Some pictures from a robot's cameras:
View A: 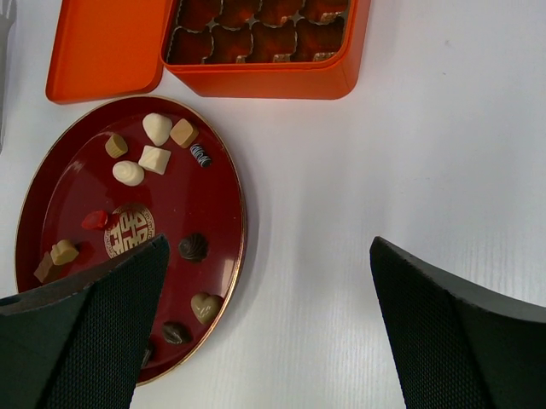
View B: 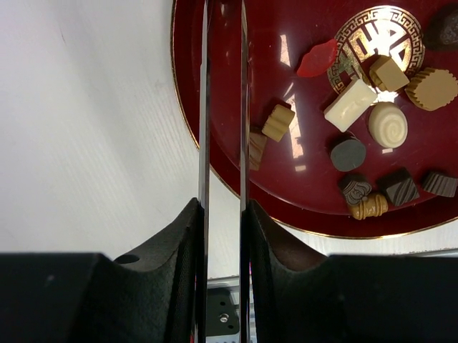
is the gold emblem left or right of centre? right
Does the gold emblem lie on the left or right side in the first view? left
